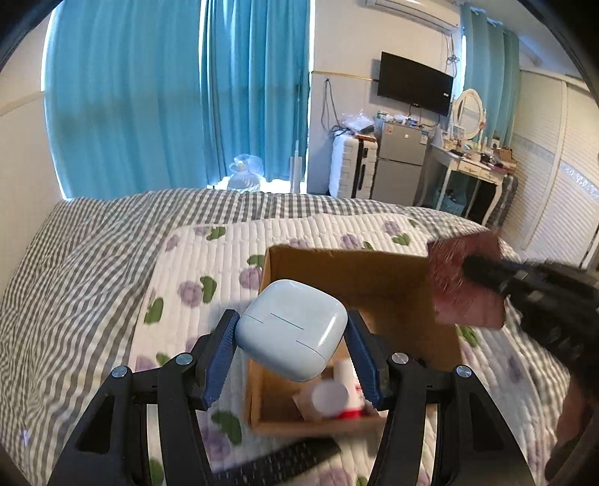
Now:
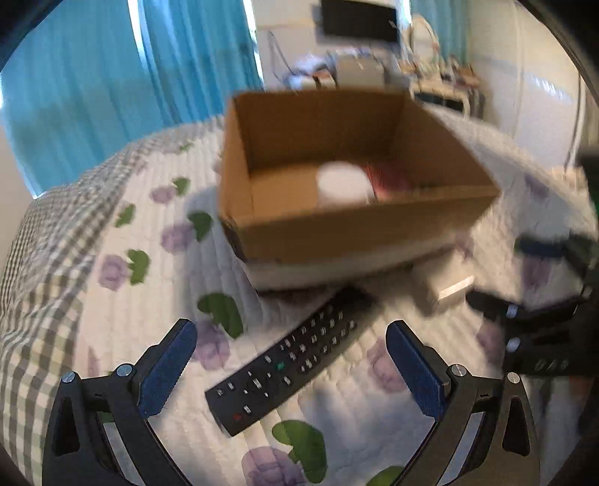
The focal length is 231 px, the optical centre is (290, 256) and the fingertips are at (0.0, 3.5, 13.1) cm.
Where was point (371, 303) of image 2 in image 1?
[333, 445]
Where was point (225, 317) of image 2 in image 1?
[229, 430]
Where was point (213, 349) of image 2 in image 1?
[218, 449]
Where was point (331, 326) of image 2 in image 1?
[301, 458]
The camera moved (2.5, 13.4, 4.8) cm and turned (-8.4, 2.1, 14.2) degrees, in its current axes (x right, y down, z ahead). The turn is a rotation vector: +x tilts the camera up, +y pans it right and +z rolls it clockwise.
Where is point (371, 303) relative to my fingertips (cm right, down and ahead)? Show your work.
Same point in image 1: (333, 445)
Lens distortion: too large to triangulate
Estimated depth: about 18.0 cm
Right of the camera: about 6.7 cm
Down from the camera: about 3.9 cm
From the fingertips = (right, down, depth) - fingertips = (6.7, 3.9, 18.0) - (0.0, 3.5, 13.1) = (6.7, 0.4, 4.9) cm
Between the fingers? no
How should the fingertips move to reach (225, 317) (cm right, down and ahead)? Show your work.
Same point in image 1: (229, 430)
Lens distortion: too large to triangulate
Estimated depth: about 18.7 cm
Right of the camera: about -5.6 cm
Down from the camera: about 5.3 cm
From the fingertips = (right, down, depth) - fingertips = (-5.6, 5.3, 18.7) - (0.0, 3.5, 13.1) = (-5.6, 1.8, 5.6) cm
Between the fingers? no
